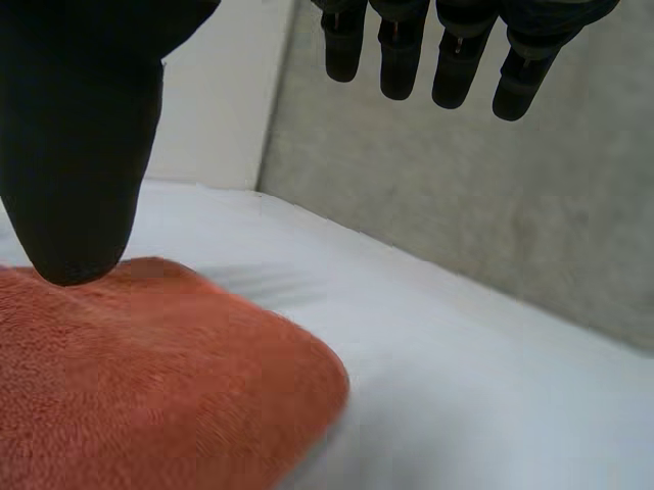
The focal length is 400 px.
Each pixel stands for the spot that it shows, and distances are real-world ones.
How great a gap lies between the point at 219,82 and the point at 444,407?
73.7 centimetres

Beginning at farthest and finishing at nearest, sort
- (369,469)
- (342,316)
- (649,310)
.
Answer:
(649,310), (342,316), (369,469)

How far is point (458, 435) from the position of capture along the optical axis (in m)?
0.272

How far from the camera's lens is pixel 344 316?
16.07 inches

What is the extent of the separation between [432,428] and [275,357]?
0.119 meters

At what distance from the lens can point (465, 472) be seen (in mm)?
241

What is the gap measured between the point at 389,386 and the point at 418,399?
23 millimetres

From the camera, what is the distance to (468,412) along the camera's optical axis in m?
0.301

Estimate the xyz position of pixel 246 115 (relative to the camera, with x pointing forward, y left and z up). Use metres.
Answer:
(0.884, 0.169, 0.277)

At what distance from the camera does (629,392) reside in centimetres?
40.5

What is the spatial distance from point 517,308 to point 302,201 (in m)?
0.494

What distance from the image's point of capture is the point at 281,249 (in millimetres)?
570

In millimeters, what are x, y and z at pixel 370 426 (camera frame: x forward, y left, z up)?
(261, -31, -120)

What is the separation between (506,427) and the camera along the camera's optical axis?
0.965 ft

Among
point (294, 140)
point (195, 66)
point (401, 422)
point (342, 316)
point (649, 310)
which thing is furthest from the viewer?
point (294, 140)

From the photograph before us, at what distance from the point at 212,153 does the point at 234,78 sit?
162mm

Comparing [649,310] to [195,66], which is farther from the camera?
[195,66]

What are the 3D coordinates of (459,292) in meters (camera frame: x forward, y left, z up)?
(0.595, -0.201, -0.075)

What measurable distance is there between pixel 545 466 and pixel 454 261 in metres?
0.452

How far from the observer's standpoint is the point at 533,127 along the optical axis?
1.983 ft

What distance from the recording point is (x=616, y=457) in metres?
0.292

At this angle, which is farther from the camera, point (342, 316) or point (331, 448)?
point (342, 316)

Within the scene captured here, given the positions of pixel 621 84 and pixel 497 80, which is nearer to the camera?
pixel 621 84
